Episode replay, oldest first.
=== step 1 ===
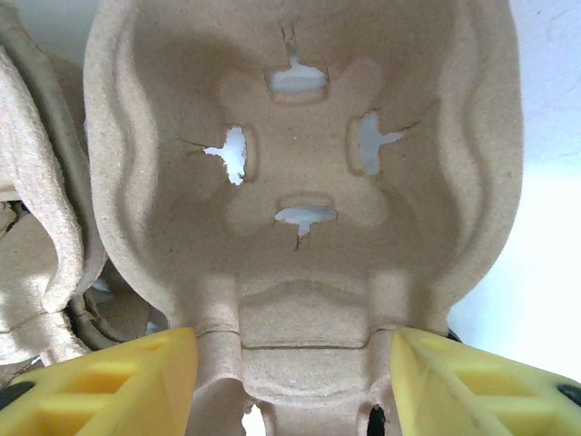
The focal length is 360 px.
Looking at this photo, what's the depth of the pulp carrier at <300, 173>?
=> 13.1 centimeters
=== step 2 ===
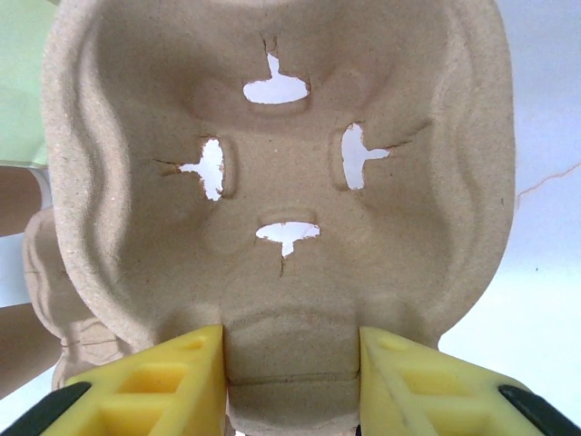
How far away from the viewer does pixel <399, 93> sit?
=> 9.8 centimeters
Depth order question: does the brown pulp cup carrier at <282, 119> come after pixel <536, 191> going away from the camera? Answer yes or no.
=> no
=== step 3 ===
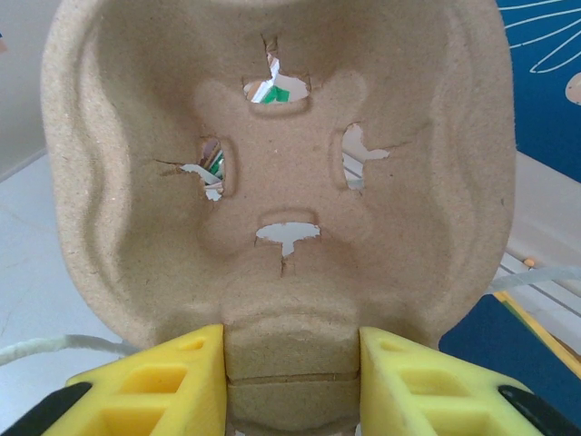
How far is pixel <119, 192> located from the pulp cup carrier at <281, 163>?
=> 5.5 centimeters
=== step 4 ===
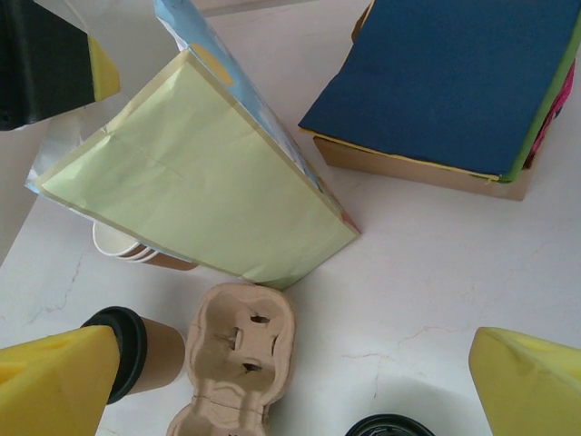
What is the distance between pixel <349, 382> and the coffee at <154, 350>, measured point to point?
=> 19.0 centimeters
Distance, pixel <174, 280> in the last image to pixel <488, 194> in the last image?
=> 37.1 centimeters
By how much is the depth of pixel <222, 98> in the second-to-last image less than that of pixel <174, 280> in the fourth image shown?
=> 34.3 centimeters
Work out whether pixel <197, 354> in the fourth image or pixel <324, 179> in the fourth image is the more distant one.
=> pixel <324, 179> in the fourth image
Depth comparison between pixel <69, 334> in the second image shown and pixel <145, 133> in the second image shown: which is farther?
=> pixel <69, 334> in the second image shown
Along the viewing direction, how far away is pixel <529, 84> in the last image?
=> 30.6 centimeters
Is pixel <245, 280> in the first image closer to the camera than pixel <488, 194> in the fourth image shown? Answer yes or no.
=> yes
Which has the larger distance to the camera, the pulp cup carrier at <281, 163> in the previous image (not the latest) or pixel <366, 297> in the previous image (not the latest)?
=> the pulp cup carrier at <281, 163> in the previous image (not the latest)
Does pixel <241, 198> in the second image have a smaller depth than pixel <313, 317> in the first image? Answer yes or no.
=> no
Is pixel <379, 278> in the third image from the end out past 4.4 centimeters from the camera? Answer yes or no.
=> yes
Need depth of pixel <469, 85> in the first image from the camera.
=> 8.0 centimeters
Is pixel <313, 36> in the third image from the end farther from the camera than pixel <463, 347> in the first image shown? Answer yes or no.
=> yes
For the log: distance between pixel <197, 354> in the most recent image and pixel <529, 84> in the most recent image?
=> 38.5 centimeters
